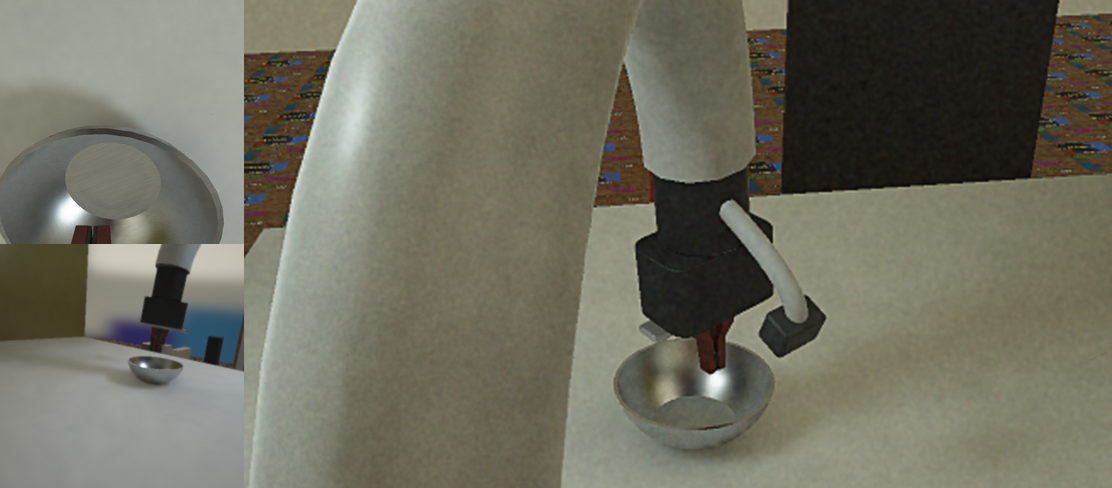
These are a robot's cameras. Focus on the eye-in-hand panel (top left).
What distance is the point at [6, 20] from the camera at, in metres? 0.133
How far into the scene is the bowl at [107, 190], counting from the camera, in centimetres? 17.4
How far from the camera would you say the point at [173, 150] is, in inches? 4.4
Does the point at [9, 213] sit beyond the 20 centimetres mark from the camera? no
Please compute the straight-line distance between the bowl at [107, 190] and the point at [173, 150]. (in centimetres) 7.9
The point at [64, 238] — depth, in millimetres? 173
